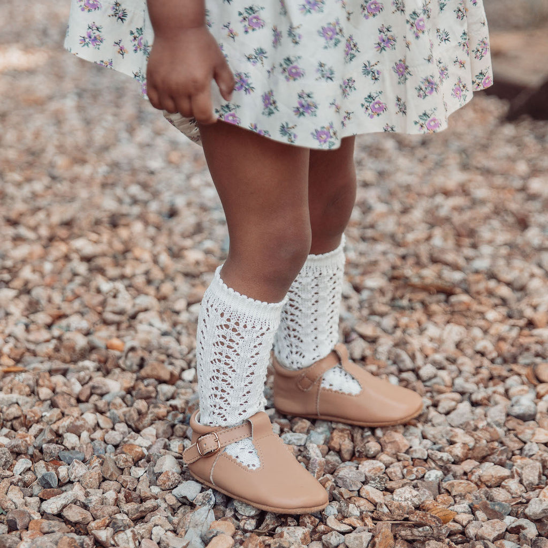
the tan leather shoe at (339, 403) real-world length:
13.9 centimeters
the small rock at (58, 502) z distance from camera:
80.0 centimeters
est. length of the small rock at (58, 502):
3.1 centimeters
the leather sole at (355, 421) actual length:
13.2 centimeters
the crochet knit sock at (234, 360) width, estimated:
5.6 centimeters
